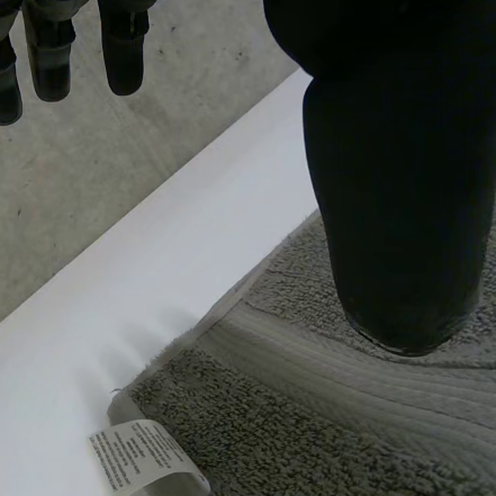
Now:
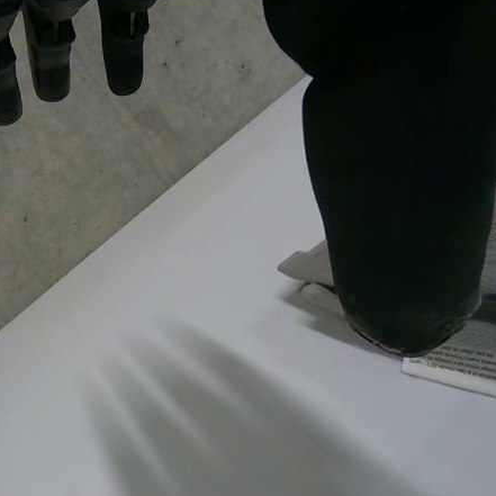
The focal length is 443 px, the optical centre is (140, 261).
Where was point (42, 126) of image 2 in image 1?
[34, 116]
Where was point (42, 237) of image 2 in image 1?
[36, 231]
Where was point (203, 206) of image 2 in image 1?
[202, 196]
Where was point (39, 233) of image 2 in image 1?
[34, 226]
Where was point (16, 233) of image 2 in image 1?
[9, 226]
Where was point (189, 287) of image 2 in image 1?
[191, 279]
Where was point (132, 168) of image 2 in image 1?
[128, 158]
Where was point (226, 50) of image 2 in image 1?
[223, 36]
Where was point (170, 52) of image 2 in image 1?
[166, 39]
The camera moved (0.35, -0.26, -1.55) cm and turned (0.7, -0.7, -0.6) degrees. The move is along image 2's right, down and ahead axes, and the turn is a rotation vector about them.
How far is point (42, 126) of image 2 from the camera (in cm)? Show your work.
Same point in image 1: (34, 116)
Lens distortion: small
Corrected for the turn = (34, 116) rotated by (-0.7, 0.7, 0.6) degrees = (42, 121)
Parallax in y = 121 - 126 = -5 px, too small to triangulate
Estimated depth ≈ 61.3 cm
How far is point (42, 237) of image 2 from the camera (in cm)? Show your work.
Same point in image 1: (36, 231)
Lens distortion: small
Corrected for the turn = (36, 231) rotated by (-0.7, 0.7, 0.6) degrees = (42, 235)
Parallax in y = 235 - 237 = -2 px, too small to triangulate
Estimated depth ≈ 63.6 cm
